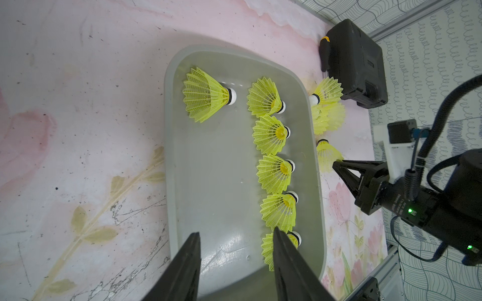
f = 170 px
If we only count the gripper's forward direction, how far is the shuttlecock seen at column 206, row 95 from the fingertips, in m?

Roughly 0.167 metres.

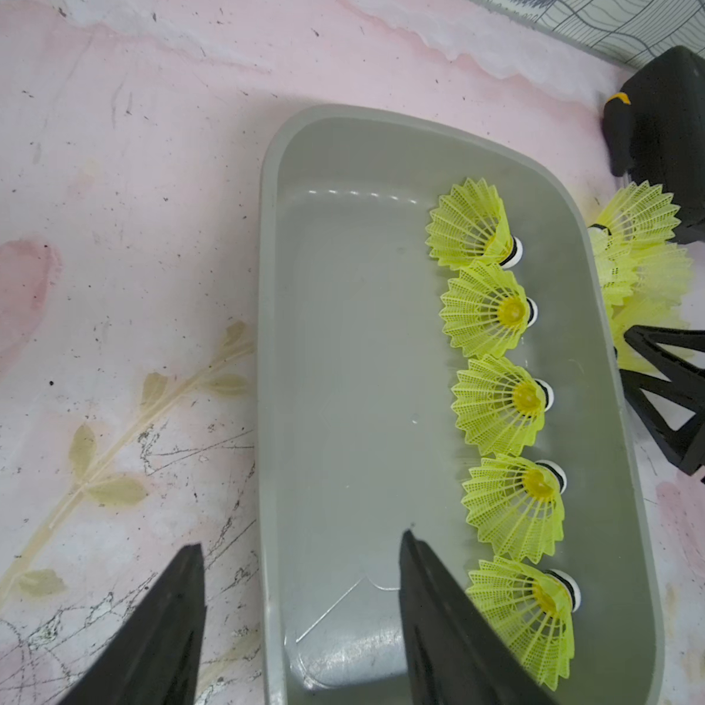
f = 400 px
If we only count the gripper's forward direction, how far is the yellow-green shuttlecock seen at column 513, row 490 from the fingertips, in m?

Roughly 0.148 metres.

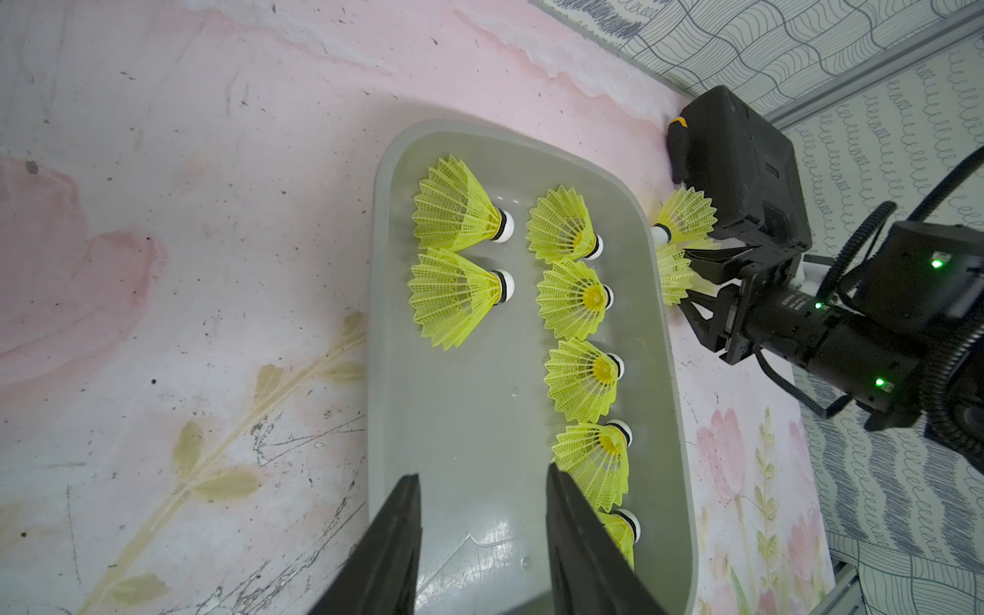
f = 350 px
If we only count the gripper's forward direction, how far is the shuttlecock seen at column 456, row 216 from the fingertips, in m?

Roughly 0.168 metres.

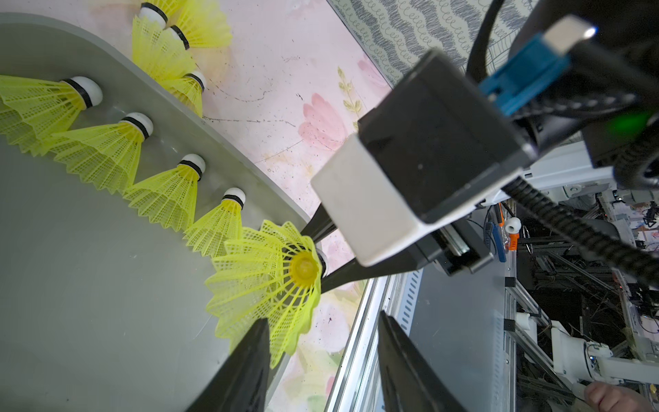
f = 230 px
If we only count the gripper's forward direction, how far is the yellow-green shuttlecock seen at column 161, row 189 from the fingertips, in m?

Roughly 0.132 metres.

